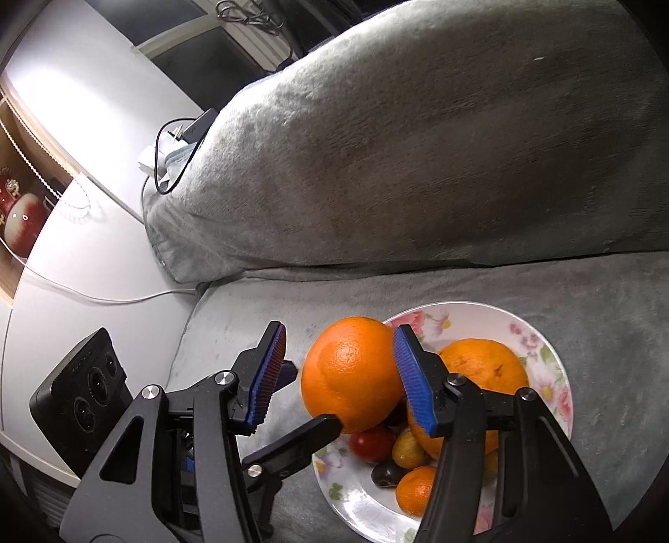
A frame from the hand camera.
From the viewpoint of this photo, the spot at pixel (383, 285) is 9.7 in away.
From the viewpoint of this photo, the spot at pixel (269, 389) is 3.4 in away.
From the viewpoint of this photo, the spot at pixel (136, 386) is 14.1 in away.
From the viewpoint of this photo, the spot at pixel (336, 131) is 5.0 in away.
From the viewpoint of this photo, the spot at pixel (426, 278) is 8.6 in away.
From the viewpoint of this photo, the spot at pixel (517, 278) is 6.6 in away.
